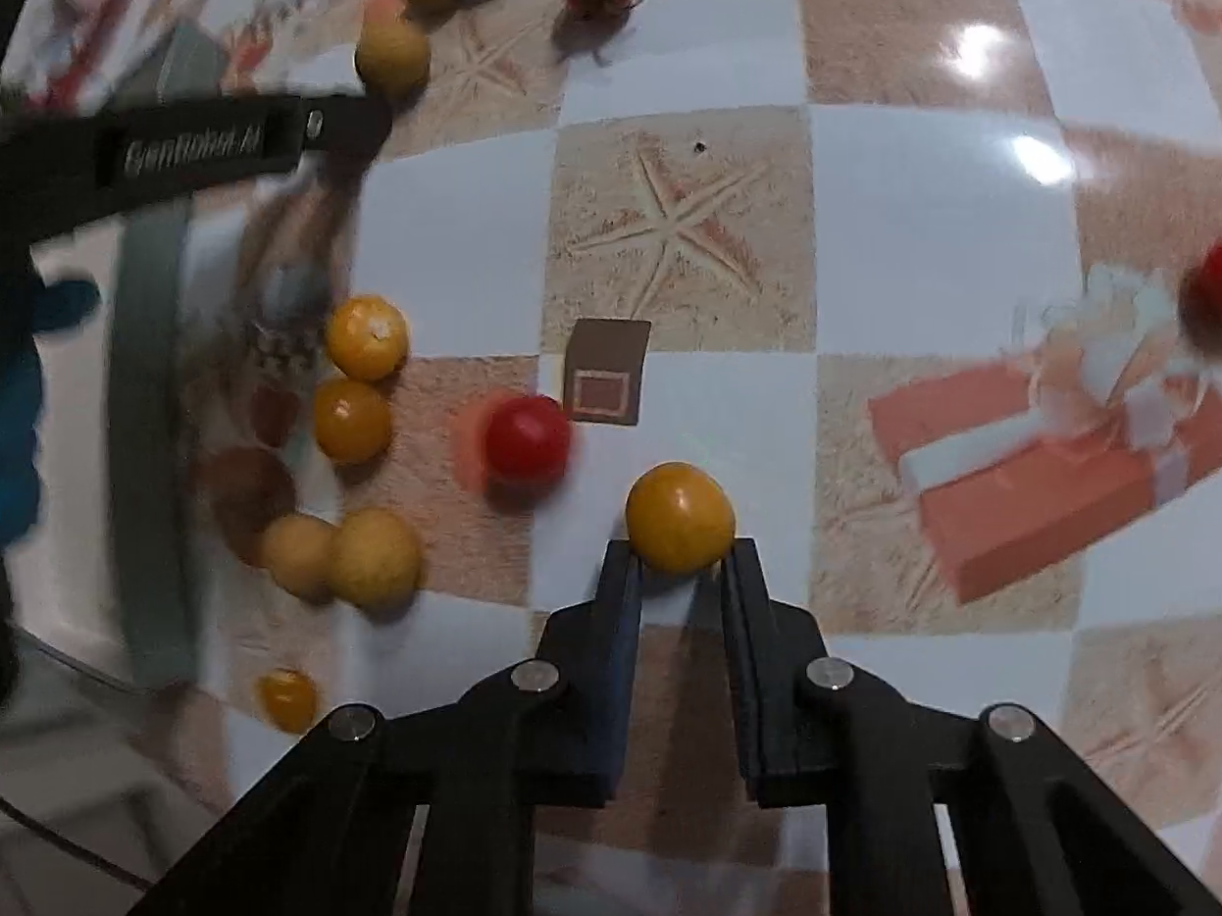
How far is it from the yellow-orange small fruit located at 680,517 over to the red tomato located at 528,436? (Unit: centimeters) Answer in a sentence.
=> I get 3.4 cm.
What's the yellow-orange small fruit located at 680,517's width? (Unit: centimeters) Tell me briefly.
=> Around 2.0 cm, I'd say.
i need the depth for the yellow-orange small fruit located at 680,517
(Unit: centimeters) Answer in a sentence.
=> Its depth is about 10.7 cm.
